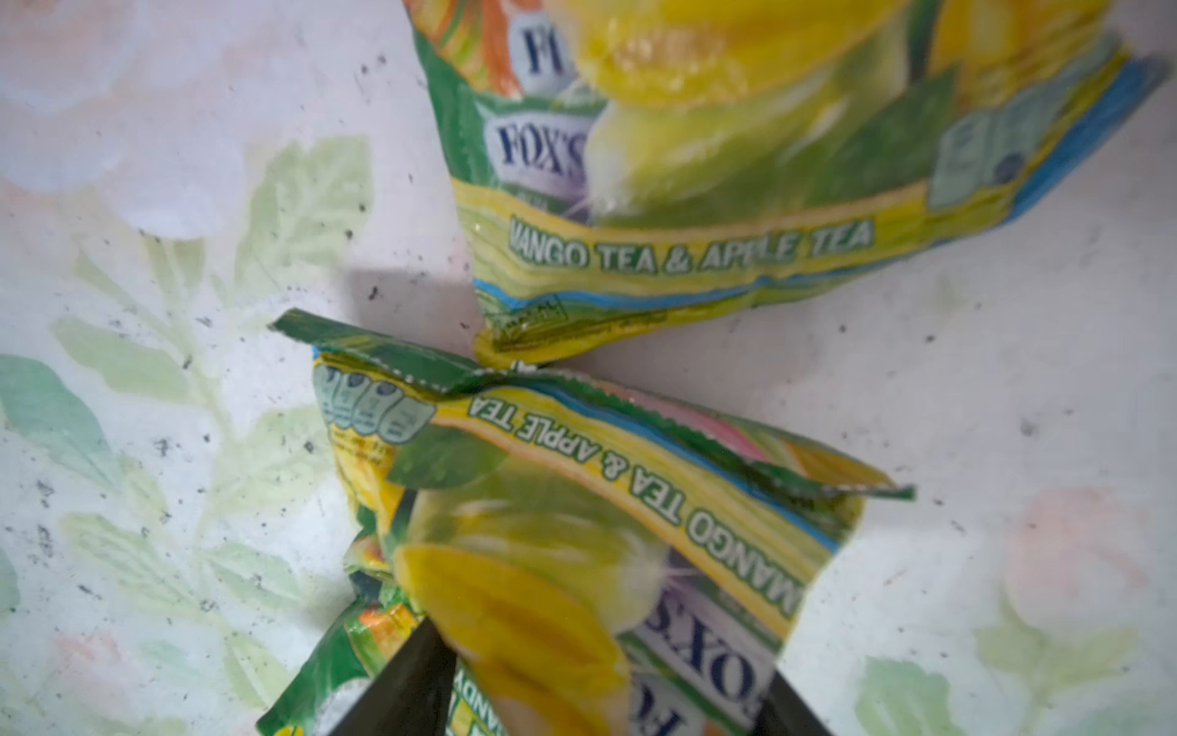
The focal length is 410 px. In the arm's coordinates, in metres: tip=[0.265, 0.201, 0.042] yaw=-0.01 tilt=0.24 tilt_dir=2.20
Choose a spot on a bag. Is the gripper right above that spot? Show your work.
Bag: at (696, 157)
Going straight down, the gripper lands at: (587, 539)
Offset right in the picture ≈ 0.020 m
Offset up in the picture ≈ 0.090 m
Picture right, in the arm's axes = (cos(yaw), sin(yaw)) = (cos(-0.01), sin(-0.01)) = (1.000, -0.010)
Picture up, in the arm's axes = (-sin(yaw), cos(yaw)) = (0.010, 1.000)
Move = offset right × picture right + offset up × picture up = 0.020 × (1.000, -0.010) + 0.090 × (0.010, 1.000) = (0.021, 0.090) m
Target = tip + move = (0.265, 0.201) + (0.021, 0.090) = (0.286, 0.291) m
Distance to move = √(0.021² + 0.090²) = 0.092 m
Lined up (within 0.02 m)? 0.092 ≥ 0.02, so no
